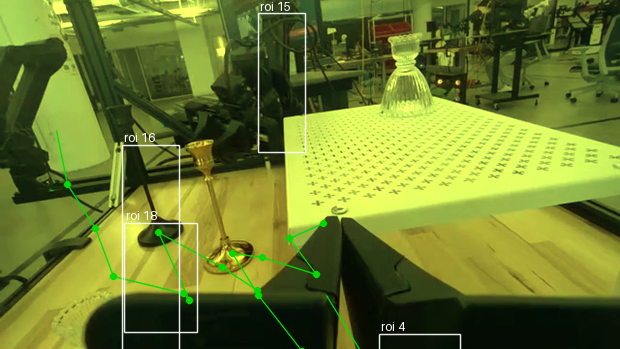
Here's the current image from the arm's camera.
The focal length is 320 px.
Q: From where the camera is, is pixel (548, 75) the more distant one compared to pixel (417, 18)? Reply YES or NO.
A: YES
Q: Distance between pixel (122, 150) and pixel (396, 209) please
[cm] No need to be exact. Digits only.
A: 73
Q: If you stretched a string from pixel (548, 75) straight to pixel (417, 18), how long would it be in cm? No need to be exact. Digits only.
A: 232
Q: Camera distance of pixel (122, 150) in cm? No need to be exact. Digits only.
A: 72
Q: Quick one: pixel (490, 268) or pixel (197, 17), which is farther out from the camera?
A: pixel (197, 17)
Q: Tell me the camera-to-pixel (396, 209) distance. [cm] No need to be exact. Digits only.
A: 17
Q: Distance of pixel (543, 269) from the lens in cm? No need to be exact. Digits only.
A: 33
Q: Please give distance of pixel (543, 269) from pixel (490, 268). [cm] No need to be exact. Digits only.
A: 5
